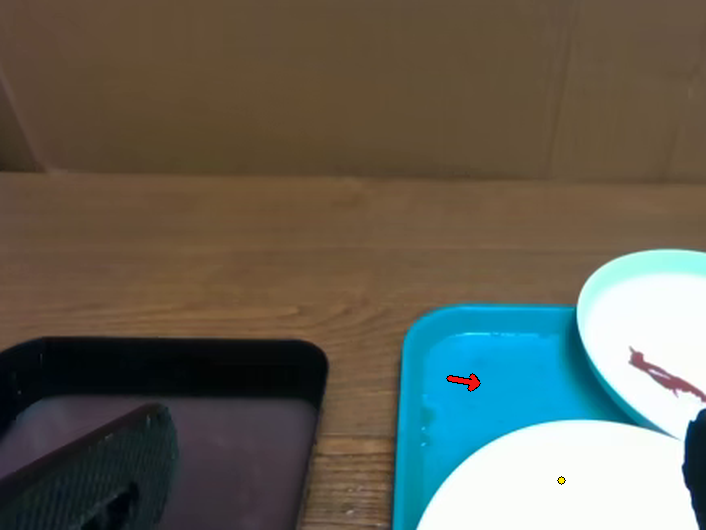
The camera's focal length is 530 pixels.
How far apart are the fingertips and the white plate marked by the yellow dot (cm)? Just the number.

20.3

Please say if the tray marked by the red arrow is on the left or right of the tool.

right

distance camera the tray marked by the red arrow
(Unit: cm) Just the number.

33.0

